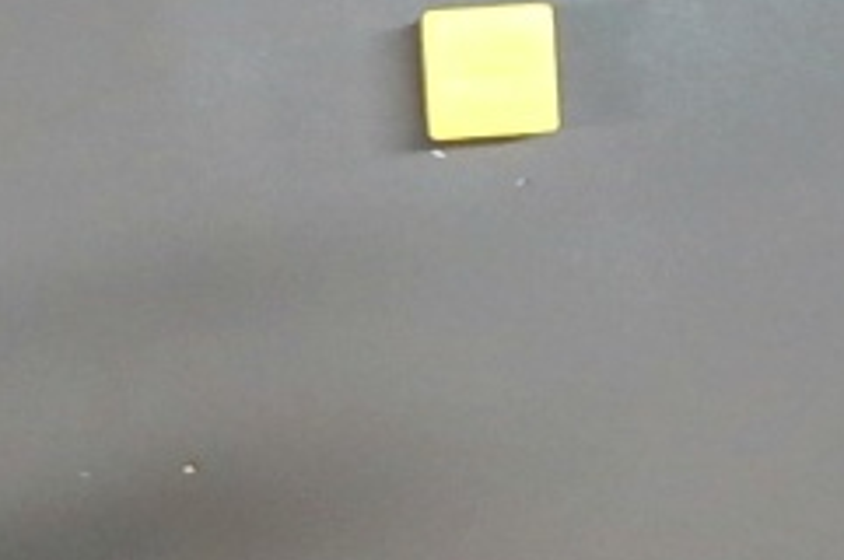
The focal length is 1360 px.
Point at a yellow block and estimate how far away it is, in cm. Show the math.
Position in the image: (488, 57)
Edges: (486, 8), (493, 138)
Span in the image = sqrt((493 - 486)^2 + (138 - 8)^2) = 130 px
Real span: about 4.9 cm
Distance = focal length * real span / span in the image = 1360 * 4.9 / 130 = 51.3 cm
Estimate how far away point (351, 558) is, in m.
0.592
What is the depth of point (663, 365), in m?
0.582
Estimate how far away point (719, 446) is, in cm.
58.8
